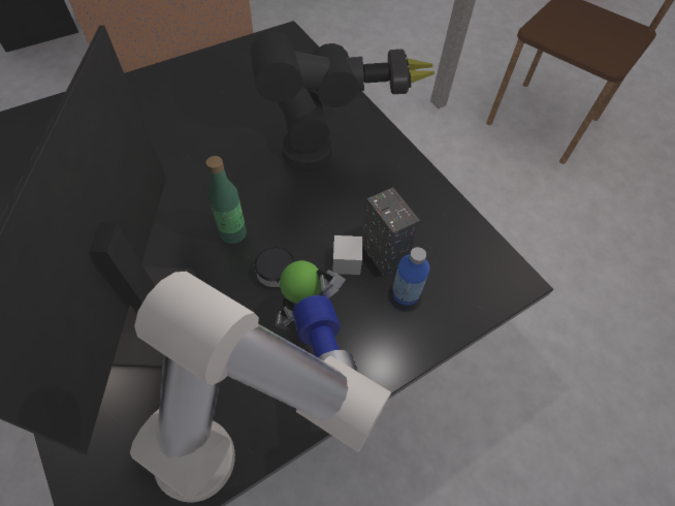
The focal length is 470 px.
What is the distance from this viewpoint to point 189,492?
2.242 feet

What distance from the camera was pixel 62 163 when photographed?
0.641 metres

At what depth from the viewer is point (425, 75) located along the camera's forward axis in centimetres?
107.6

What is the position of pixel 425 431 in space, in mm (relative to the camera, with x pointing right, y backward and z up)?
(276, -1456, -557)

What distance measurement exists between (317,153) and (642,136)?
1.855 metres

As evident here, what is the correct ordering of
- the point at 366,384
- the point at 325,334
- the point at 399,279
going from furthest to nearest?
1. the point at 399,279
2. the point at 325,334
3. the point at 366,384

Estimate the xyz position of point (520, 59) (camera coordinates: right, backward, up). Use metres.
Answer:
(0.986, -2.524, 1.041)

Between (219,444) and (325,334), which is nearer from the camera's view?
(219,444)

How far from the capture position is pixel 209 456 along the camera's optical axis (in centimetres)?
68.6

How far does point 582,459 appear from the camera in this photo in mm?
1424

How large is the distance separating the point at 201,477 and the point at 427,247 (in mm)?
659

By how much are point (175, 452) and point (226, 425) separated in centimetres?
18.7

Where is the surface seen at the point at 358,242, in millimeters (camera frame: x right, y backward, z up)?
(46, -1009, 23)

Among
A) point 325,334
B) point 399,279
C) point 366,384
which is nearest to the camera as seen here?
point 366,384

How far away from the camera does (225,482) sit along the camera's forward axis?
0.794 m

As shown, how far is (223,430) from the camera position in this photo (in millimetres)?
816

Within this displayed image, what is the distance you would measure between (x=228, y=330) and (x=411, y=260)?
45.1 centimetres

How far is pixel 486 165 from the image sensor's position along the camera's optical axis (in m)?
2.087

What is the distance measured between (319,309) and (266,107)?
74.2 centimetres

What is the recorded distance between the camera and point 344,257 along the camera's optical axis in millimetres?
986

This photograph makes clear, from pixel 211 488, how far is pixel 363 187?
0.736m

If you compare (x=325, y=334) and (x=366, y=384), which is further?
(x=325, y=334)
